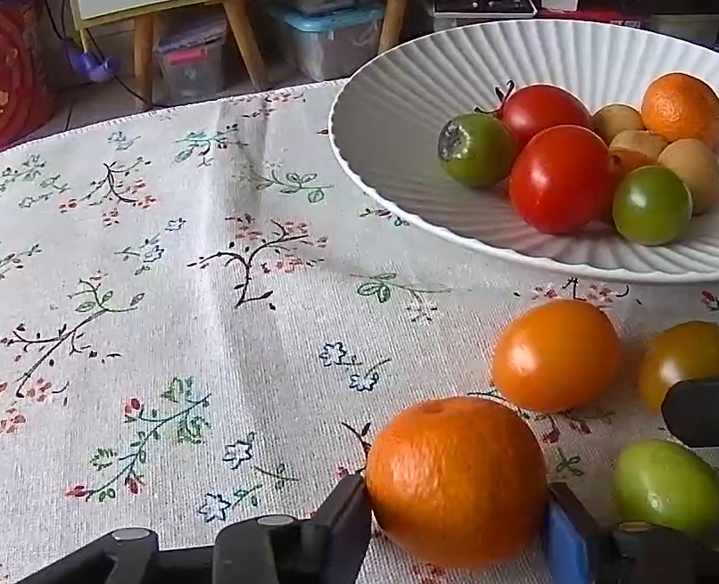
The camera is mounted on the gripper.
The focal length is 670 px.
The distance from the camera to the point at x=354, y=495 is 13.4 centimetres.
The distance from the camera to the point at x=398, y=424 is 14.4 centimetres.
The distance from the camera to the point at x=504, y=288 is 22.8 centimetres.
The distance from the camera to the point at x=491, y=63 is 31.0 centimetres.
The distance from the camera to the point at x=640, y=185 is 20.0 centimetres.
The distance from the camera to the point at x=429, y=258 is 24.6 centimetres.
